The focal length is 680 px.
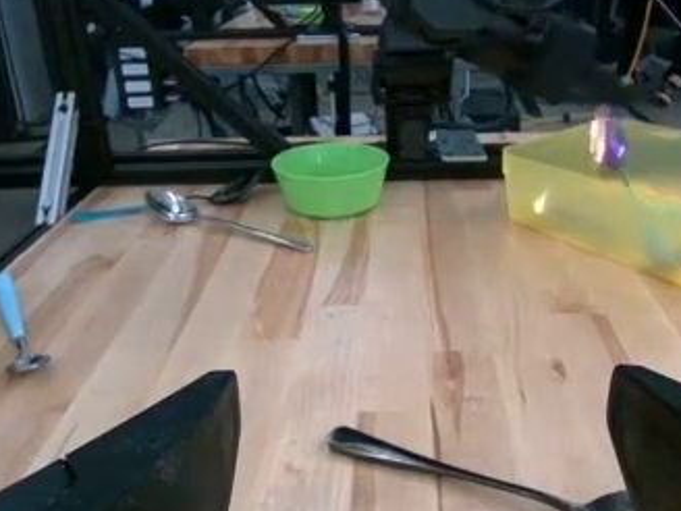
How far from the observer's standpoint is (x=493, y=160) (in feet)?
2.446

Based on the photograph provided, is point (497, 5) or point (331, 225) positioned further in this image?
point (331, 225)

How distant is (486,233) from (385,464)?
1.041ft

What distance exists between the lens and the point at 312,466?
0.360 m

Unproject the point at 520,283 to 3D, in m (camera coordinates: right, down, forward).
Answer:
(0.144, 0.022, 0.532)

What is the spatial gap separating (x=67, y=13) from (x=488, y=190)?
470mm

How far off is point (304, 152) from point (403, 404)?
0.365 m

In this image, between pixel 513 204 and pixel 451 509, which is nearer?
pixel 451 509

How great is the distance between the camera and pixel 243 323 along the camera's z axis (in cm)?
50.0

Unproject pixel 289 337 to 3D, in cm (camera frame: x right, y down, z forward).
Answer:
(-3.5, 5.8, 47.9)

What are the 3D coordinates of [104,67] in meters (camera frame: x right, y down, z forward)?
(-0.256, -0.204, 0.761)

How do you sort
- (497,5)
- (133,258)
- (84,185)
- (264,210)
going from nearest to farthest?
1. (497,5)
2. (133,258)
3. (264,210)
4. (84,185)

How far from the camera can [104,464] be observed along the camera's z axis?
0.244 ft

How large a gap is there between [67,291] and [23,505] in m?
0.526

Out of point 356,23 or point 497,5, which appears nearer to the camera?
point 497,5

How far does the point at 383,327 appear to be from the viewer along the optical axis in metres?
0.484

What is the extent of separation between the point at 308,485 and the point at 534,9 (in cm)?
37.7

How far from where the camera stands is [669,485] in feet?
0.305

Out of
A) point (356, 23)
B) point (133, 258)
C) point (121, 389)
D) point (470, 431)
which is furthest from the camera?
point (356, 23)

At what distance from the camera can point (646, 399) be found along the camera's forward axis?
102 mm

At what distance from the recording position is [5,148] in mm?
834

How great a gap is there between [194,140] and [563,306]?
0.527 metres

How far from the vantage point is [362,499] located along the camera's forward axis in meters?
0.336
